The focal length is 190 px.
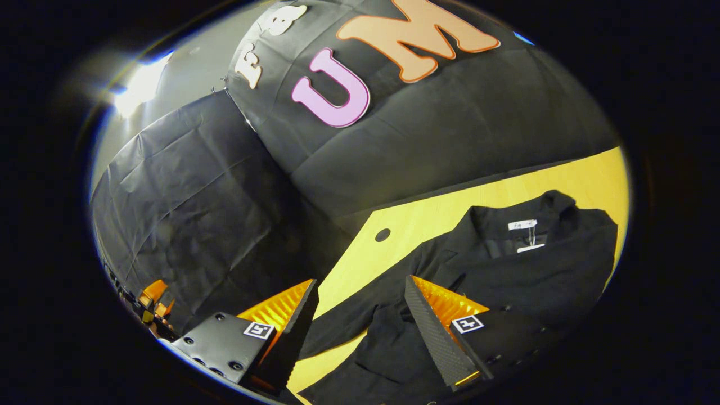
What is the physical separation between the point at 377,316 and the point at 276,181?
0.88 metres

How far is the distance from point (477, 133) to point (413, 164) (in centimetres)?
24.0

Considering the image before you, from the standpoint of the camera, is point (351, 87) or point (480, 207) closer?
point (480, 207)

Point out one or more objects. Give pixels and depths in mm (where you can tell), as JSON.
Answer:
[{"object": "yellow wooden table", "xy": [427, 216], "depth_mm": 465}, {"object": "little square black-and-white marker", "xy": [467, 323], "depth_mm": 61}, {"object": "dark jacket-like garment", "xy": [507, 270], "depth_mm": 179}, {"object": "small white label", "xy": [523, 224]}]

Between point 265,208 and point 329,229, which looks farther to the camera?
point 329,229

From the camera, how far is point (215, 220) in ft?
2.08

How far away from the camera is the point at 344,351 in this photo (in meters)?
0.27

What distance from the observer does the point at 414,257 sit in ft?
1.19

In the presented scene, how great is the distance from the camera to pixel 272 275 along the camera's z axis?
2.383ft

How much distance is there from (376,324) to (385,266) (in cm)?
17.4

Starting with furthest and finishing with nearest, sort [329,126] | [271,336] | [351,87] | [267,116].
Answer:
[267,116] > [329,126] > [351,87] > [271,336]

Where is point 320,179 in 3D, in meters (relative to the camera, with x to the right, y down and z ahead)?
(-0.157, -0.213, 0.841)

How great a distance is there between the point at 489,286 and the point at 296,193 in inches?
38.94

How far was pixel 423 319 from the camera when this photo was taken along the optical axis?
0.299 feet

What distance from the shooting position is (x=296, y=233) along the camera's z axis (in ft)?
3.01

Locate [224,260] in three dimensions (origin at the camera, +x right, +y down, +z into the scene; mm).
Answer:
(-531, 189, 601)

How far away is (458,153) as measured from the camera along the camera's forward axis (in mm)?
438

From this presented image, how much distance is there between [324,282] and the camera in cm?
52.9
